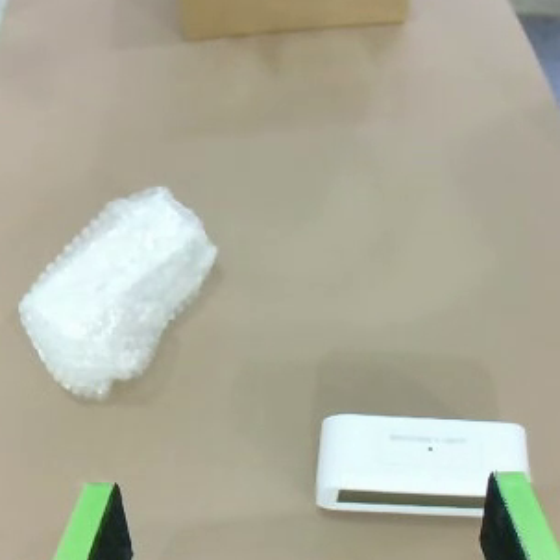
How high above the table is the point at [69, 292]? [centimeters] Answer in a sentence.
It's 8.4 cm up.

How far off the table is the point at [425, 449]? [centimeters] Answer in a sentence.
It's 7.2 cm up.

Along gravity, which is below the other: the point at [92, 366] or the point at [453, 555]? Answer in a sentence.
It's the point at [453, 555].

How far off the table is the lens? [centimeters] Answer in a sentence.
The camera is at 47.3 cm.

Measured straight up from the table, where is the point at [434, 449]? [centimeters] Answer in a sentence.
It's 7.2 cm up.

